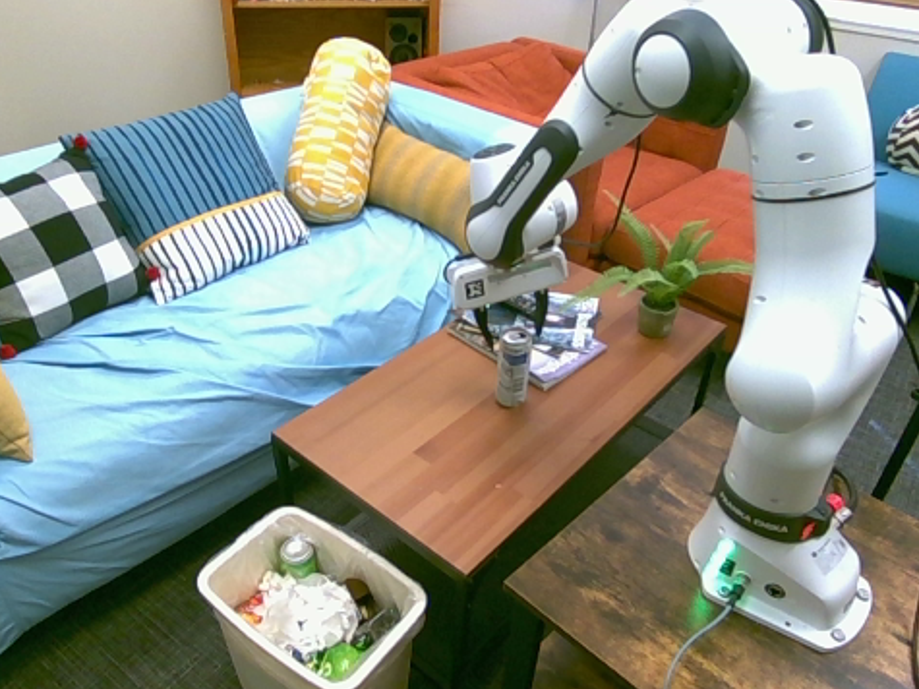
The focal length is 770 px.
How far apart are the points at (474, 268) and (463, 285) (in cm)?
3.4
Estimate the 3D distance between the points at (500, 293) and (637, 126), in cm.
41.7
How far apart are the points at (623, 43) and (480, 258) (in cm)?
35.3
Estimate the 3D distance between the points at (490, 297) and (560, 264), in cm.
12.6
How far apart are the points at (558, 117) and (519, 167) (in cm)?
8.0
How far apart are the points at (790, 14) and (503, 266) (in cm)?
46.5
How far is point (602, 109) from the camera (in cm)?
89.3
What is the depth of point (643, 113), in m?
0.886
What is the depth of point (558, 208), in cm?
109.2
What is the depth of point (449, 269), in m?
1.238
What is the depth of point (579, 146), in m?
0.924
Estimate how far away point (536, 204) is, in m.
0.989
